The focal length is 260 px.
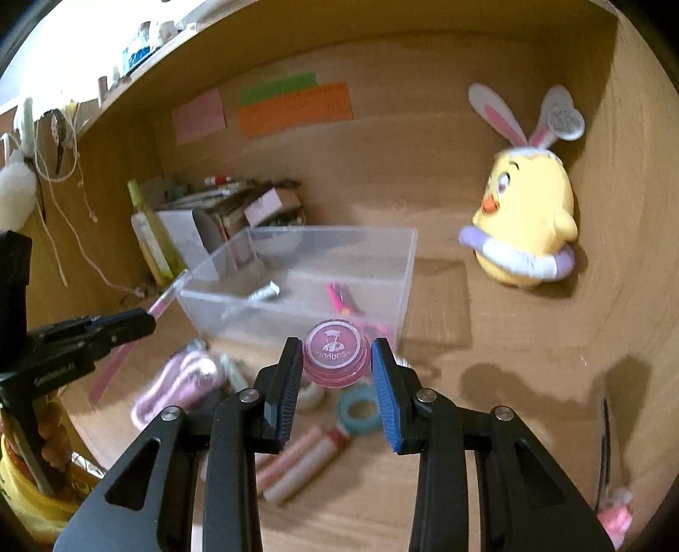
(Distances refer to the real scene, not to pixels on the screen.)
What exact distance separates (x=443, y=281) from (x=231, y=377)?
0.28 metres

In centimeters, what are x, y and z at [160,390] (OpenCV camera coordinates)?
(-18.4, 11.4, 21.6)

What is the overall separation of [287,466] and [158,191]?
54.5cm

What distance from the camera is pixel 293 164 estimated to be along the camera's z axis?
0.42 m

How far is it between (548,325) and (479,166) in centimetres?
25.0

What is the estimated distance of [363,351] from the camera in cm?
12.1

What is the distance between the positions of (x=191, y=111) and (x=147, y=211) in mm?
231

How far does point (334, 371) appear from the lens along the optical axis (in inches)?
4.56

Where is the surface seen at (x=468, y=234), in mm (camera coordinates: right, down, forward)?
(161, -58, 282)

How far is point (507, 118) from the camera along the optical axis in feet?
0.79

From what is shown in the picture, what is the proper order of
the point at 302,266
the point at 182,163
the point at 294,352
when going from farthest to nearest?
the point at 182,163
the point at 302,266
the point at 294,352

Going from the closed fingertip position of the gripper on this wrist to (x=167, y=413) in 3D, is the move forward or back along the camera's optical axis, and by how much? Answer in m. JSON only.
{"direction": "back", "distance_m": 0.066}

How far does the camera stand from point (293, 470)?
0.15 m

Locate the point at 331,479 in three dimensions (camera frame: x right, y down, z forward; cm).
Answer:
(-0.3, 14.7, 15.6)

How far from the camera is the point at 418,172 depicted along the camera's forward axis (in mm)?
369

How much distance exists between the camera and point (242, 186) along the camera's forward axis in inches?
16.67

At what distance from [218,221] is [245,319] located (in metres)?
0.22

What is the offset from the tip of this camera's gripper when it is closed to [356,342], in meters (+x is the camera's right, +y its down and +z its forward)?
(0.009, -0.008, -0.008)

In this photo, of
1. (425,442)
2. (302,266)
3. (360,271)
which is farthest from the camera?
(302,266)

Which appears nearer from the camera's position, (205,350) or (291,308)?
(291,308)

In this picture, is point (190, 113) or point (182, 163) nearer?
point (190, 113)

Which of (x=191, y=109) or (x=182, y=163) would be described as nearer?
(x=191, y=109)

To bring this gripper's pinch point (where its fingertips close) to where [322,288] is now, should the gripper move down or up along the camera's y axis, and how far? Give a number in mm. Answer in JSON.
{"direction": "up", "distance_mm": 29}

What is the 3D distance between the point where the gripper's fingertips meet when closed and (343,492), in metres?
0.12

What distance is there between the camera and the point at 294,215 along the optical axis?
0.43 meters

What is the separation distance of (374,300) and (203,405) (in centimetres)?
22.8

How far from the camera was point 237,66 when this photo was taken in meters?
0.30
